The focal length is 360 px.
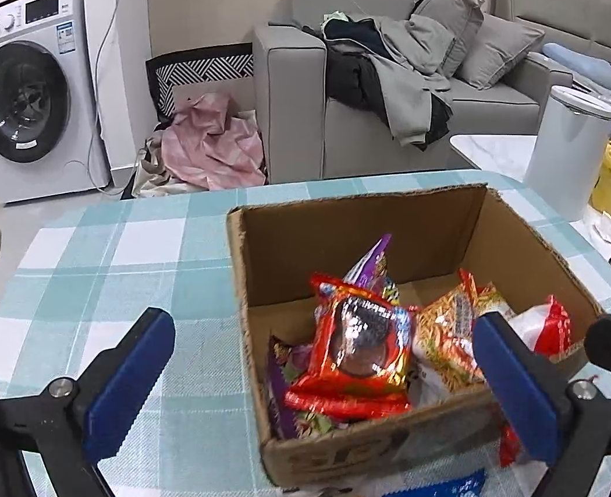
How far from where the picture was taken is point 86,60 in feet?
4.113

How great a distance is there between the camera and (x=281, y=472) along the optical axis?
0.184 metres

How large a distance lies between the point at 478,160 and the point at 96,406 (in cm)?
104.5

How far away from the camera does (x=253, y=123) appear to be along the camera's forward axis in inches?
78.14

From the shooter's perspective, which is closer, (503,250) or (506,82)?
(503,250)

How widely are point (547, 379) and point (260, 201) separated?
1.631 ft

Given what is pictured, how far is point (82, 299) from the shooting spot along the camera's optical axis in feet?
1.243

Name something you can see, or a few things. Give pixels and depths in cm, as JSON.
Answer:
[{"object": "tablecloth", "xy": [112, 263], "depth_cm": 43.3}, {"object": "open cardboard box", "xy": [450, 216], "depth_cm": 33.1}, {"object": "grey sofa", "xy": [352, 141], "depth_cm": 151.7}, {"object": "white bin", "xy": [566, 146], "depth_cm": 60.3}, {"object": "washing machine", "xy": [31, 94], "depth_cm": 117.9}]

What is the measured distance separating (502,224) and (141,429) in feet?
1.253

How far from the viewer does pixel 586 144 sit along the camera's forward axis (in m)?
0.571

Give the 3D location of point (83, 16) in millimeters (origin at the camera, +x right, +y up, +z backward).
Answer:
(-1039, 1008, -1140)

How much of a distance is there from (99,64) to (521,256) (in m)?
1.723

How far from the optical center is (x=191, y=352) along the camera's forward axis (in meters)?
0.338

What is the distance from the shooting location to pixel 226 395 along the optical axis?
0.302 metres

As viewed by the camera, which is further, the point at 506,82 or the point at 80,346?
the point at 506,82

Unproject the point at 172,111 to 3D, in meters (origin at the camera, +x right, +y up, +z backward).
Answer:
(-0.849, 0.838, -2.032)

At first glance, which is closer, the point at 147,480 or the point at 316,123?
the point at 147,480

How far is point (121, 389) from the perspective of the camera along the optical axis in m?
0.080
